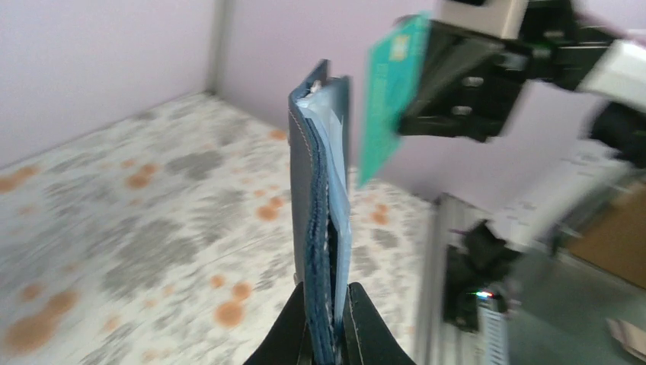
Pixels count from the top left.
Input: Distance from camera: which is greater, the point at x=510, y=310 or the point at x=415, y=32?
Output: Between the point at x=510, y=310 and the point at x=415, y=32, the one lying at greater depth is the point at x=510, y=310.
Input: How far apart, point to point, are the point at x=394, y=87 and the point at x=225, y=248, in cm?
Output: The point at x=394, y=87 and the point at x=225, y=248 sit about 45.1 cm from each other.
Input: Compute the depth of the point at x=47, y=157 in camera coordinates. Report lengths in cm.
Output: In this image, the depth of the point at x=47, y=157 is roughly 56.9 cm.
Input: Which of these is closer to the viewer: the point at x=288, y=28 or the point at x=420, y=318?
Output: In the comparison between the point at x=288, y=28 and the point at x=420, y=318, the closer to the camera is the point at x=420, y=318.
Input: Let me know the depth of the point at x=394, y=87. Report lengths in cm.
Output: The point at x=394, y=87 has a depth from the camera of 17.0 cm.
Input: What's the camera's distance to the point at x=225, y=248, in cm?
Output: In this image, the depth of the point at x=225, y=248 is roughly 54.3 cm.
